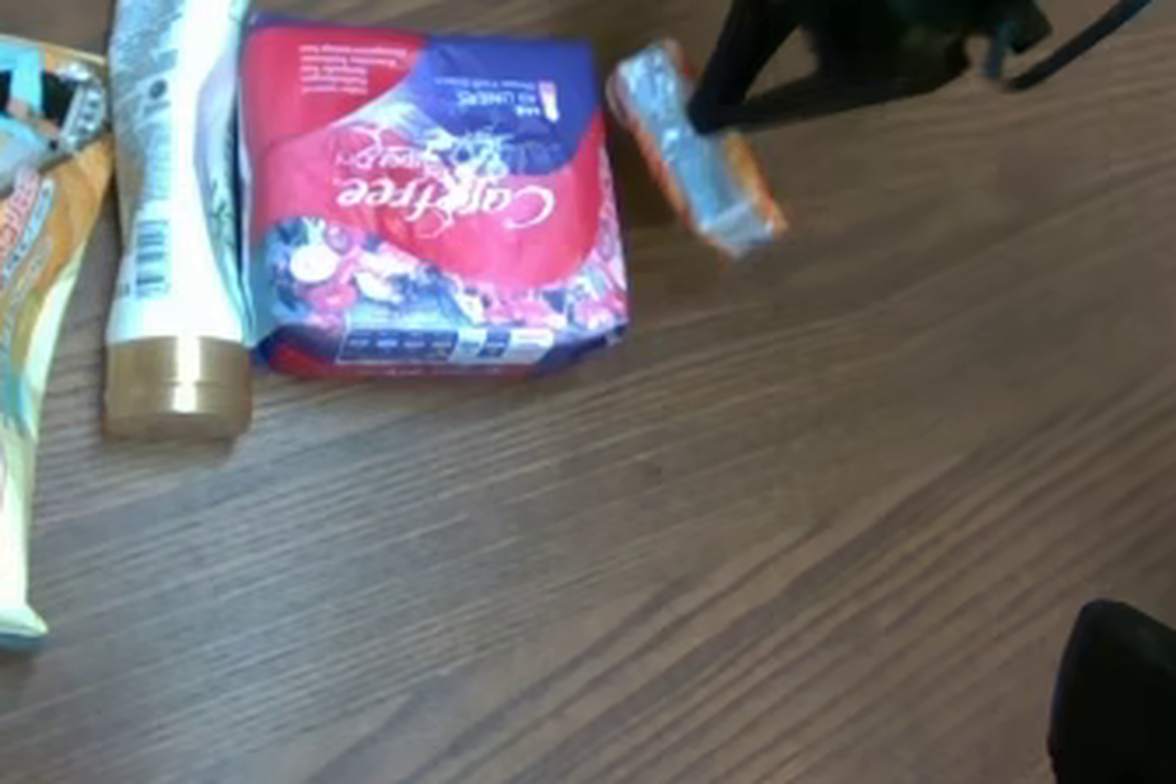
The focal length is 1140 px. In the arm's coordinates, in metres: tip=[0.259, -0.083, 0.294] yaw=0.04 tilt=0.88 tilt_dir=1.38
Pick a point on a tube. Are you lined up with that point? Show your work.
Tube: pixel (176, 362)
Going straight down, the gripper lands at: (181, 713)
Gap right in the image ~ -0.015 m
Gap up in the image ~ 0.102 m
Image right, in the arm's axes = (cos(yaw), sin(yaw)) = (cos(0.04), sin(0.04)) = (0.999, 0.040)
Image up, in the arm's axes = (-sin(yaw), cos(yaw)) = (-0.040, 0.999)
Move = gap right * image right + gap up * image up = -0.015 * (0.999, 0.040) + 0.102 * (-0.040, 0.999) = (-0.019, 0.101) m
New position = tip + move = (0.259, -0.083) + (-0.019, 0.101) = (0.240, 0.018) m
Distance to move = sqrt((-0.019)**2 + 0.101**2) = 0.103 m
Lined up (within 0.02 m)? 0.103 >= 0.02, so no
